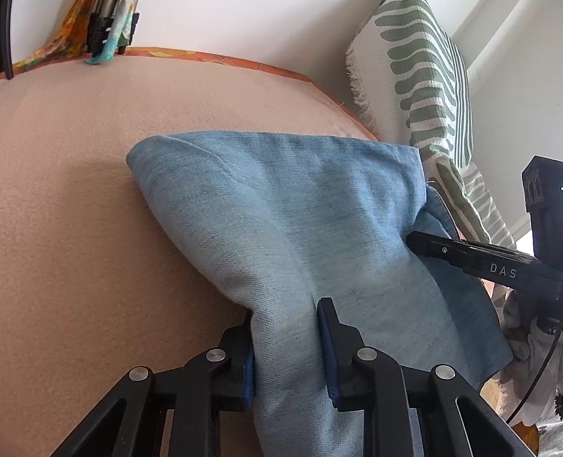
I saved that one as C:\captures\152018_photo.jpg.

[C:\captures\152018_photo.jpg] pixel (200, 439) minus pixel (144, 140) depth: -3.8 in.
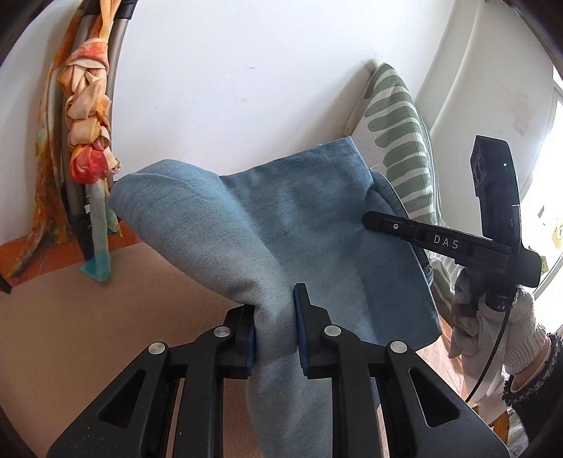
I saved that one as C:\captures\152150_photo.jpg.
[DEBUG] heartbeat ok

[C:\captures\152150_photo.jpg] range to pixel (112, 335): 5.8 in.
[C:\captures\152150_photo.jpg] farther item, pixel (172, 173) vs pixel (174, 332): Pixel (174, 332).
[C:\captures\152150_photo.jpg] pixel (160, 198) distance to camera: 4.1 in.
